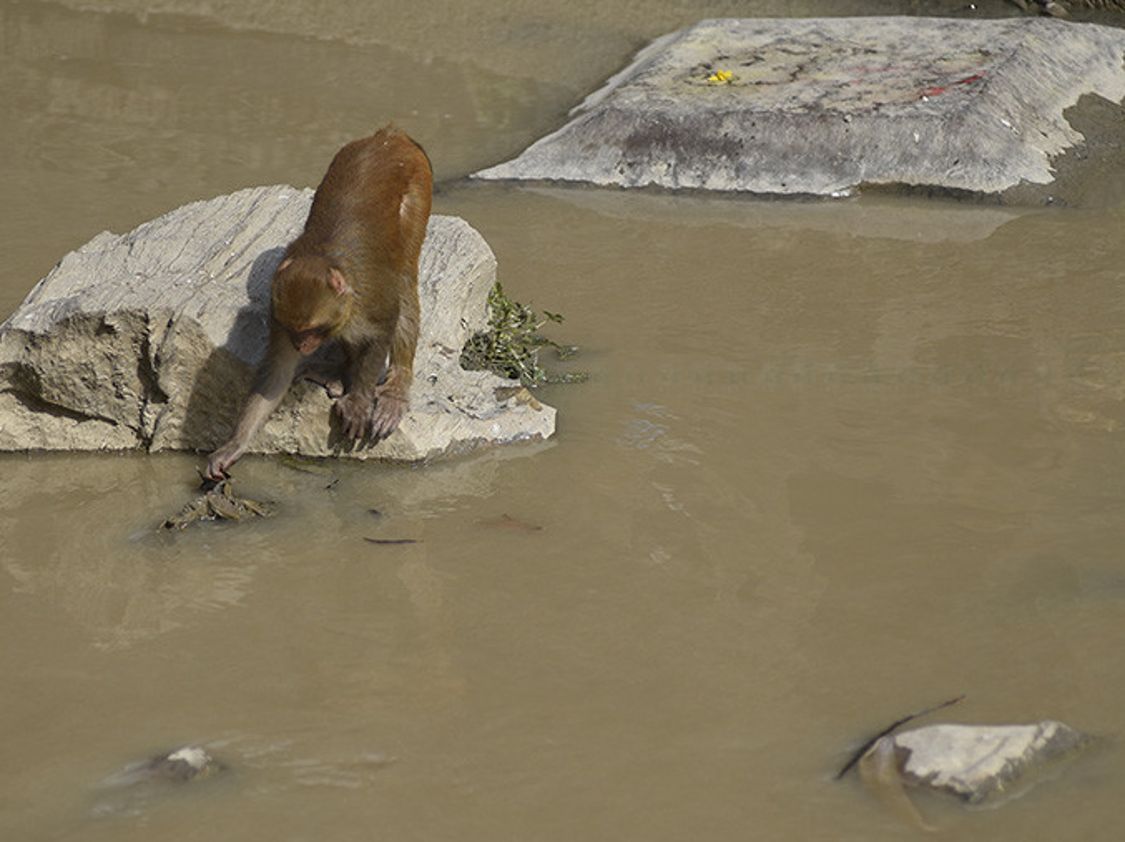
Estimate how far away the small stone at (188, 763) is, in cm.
714.8
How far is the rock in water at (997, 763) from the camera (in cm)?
691.8
